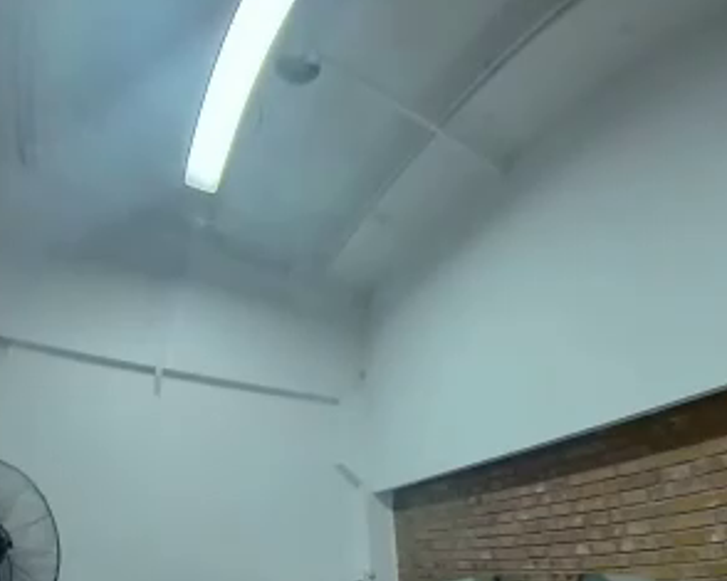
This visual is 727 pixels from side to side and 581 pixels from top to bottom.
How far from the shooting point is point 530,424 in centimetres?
133.9

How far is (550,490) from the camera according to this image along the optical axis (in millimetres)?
1267

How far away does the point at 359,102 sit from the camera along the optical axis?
2158 millimetres

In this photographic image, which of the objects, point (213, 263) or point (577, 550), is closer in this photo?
point (577, 550)

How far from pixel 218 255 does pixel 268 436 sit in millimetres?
1352

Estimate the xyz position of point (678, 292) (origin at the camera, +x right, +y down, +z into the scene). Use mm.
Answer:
(1000, -55, 948)

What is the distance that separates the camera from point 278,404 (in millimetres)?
2619

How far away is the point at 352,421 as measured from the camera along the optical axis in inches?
108.25

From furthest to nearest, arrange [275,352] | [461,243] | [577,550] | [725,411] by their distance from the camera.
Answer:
[275,352] → [461,243] → [577,550] → [725,411]

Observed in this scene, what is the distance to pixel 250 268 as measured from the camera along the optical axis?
3053 mm

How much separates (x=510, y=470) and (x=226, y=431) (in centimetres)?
179.2

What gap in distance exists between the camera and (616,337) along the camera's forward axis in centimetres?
111.0

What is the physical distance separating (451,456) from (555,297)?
0.954m

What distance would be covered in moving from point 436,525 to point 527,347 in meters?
1.233

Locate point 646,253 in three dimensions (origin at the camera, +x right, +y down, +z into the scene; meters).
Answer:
(0.980, -0.196, 1.114)

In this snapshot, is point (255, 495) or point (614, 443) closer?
point (614, 443)

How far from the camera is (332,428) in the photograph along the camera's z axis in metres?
2.664

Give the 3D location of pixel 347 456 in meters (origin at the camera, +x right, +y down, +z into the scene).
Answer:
(-0.170, 1.148, 2.582)

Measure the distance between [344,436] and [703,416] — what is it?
2331 mm

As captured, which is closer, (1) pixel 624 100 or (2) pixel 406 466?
(1) pixel 624 100

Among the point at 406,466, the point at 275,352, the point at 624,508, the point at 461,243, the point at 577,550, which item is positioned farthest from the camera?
the point at 275,352

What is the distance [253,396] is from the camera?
2.583 m

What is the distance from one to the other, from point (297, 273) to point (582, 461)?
8.416 ft
